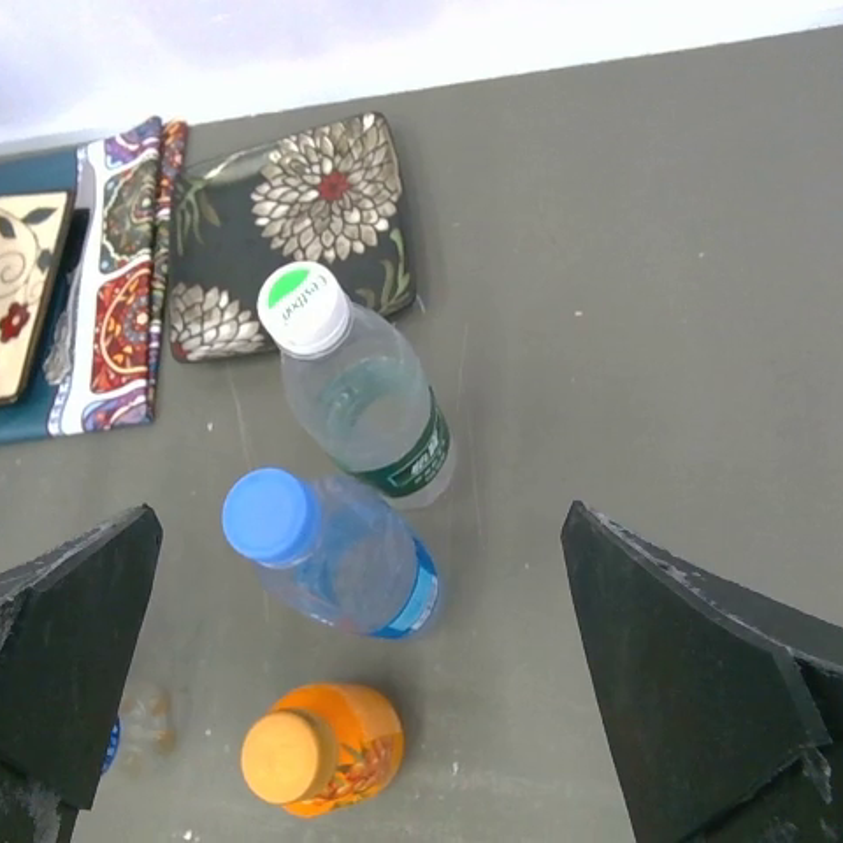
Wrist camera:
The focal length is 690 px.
[request] The white cap @ 301,302 width?
A. 14.2 cm B. 6.6 cm C. 30.2 cm D. 3.1 cm
[reply] D. 3.1 cm
[request] Depth comparison between the white cap @ 301,302 and the green label @ 403,478: which is farther?
A. the green label B. the white cap
[reply] A. the green label
